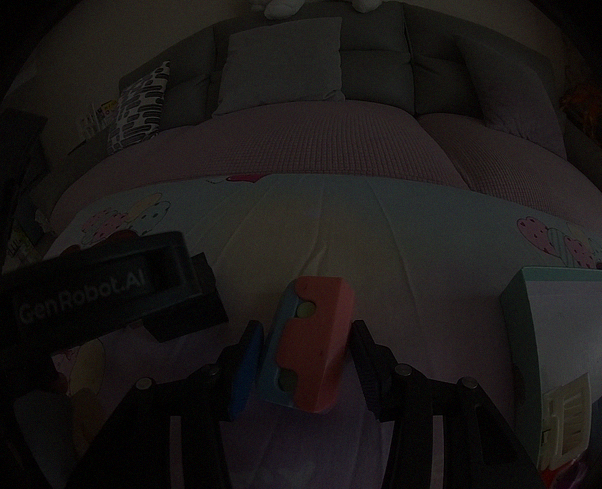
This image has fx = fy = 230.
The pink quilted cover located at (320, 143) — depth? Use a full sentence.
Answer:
The distance from the camera to the pink quilted cover located at (320, 143) is 30.6 centimeters.
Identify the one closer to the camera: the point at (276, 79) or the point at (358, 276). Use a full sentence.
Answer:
Between the point at (276, 79) and the point at (358, 276), the lens is nearest to the point at (358, 276).
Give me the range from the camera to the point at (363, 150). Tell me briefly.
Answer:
The point at (363, 150) sits 28.6 centimeters from the camera.
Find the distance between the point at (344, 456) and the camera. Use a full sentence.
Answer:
The camera is separated from the point at (344, 456) by 7.9 centimeters.
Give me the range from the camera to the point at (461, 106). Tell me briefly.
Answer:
The point at (461, 106) is at a depth of 47.8 centimeters.
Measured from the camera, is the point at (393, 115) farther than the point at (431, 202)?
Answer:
yes
